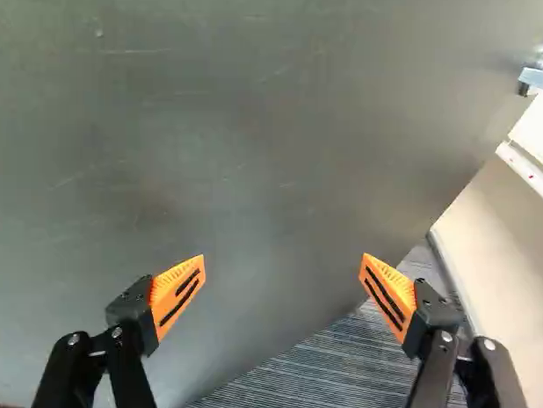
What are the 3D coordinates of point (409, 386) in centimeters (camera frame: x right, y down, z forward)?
(54.8, 72.7, 76.7)

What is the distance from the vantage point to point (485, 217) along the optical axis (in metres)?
0.993

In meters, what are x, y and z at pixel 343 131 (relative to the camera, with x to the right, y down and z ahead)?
(0.071, -0.071, 0.205)

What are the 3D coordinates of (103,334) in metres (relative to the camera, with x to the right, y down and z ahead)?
(-0.085, 0.066, 0.104)

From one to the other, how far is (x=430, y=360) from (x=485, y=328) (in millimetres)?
1256

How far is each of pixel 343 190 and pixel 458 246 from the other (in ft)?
4.181

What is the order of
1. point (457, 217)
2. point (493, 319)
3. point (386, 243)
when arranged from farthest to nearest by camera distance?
point (457, 217) > point (493, 319) > point (386, 243)

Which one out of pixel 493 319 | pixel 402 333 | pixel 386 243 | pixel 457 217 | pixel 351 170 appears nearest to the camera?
pixel 402 333

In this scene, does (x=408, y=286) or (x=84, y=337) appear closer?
(x=84, y=337)

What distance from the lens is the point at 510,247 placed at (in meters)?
0.841

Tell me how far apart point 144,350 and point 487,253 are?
1.376 metres

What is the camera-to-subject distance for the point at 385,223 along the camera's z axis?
41.0 cm

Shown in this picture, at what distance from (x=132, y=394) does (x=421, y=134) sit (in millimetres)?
348

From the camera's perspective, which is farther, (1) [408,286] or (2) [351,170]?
(2) [351,170]

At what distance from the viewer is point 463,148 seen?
33.9cm

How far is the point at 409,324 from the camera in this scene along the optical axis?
0.110m

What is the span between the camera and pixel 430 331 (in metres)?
0.101

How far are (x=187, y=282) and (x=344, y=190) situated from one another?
0.696 feet

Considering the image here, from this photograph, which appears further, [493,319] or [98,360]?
[493,319]

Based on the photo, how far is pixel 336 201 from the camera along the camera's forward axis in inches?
11.10

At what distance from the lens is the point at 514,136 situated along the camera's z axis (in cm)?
78.6

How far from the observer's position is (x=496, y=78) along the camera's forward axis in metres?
0.255
